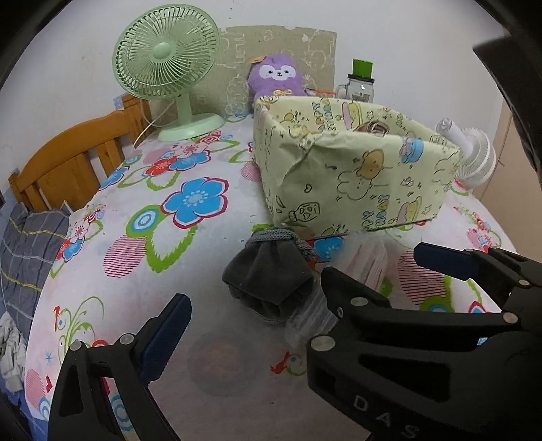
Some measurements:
### How far is the point at x=221, y=337 from me, looking through this camera?
[A] 3.8 centimeters [B] 8.4 centimeters [C] 12.5 centimeters [D] 5.7 centimeters
[C] 12.5 centimeters

### What's the as-the-crow-flies distance from the point at x=358, y=255 to the point at x=430, y=266?
[A] 6.1 centimeters [B] 4.3 centimeters
[A] 6.1 centimeters

### depth check: the point at x=215, y=195 vs the grey pouch seen at x=267, y=281, which is farther
[A] the grey pouch seen at x=267, y=281 [B] the point at x=215, y=195
[B] the point at x=215, y=195

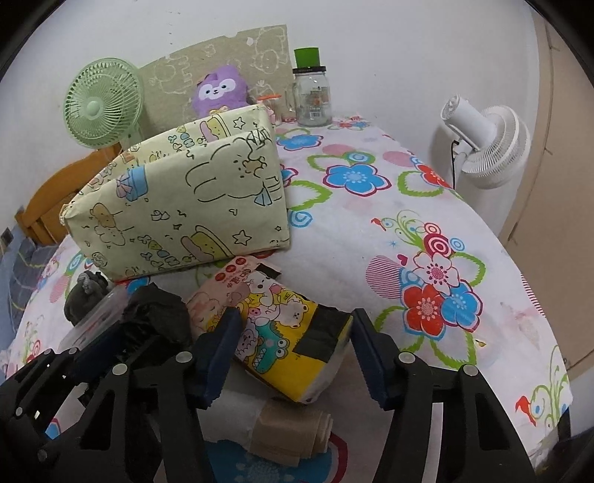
### How far is the tissue pack seen at x=293, y=334 from me, looking through this camera?
[A] 21.3 centimeters [B] 10.8 centimeters
[B] 10.8 centimeters

### What's the as-the-crow-flies distance from the point at x=199, y=383 to the tissue pack seen at x=293, y=334?
[A] 5.4 centimeters [B] 10.3 centimeters [C] 2.9 centimeters
[A] 5.4 centimeters

### depth check: the point at x=205, y=430 vs the point at x=342, y=194, which is farther
[A] the point at x=342, y=194 [B] the point at x=205, y=430
[A] the point at x=342, y=194

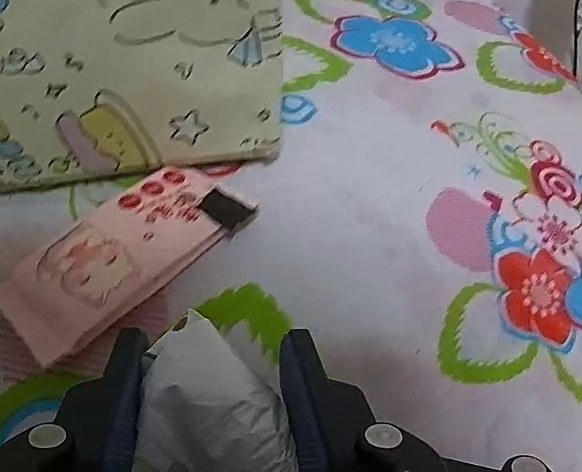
### How far is the point at x=187, y=396 from me, looking through this camera?
[A] 18.2 centimeters [B] 9.8 centimeters
[B] 9.8 centimeters

### What's the as-the-crow-flies distance from the white rolled cloth seen at x=217, y=424 to the yellow cartoon-print fabric box seen at x=58, y=58?
[A] 7.8 centimeters [B] 3.4 centimeters [C] 11.9 centimeters [D] 5.2 centimeters
[C] 11.9 centimeters

### depth check: the white rolled cloth seen at x=217, y=424 vs the yellow cartoon-print fabric box seen at x=58, y=58, which is farther
[A] the white rolled cloth [B] the yellow cartoon-print fabric box
[B] the yellow cartoon-print fabric box

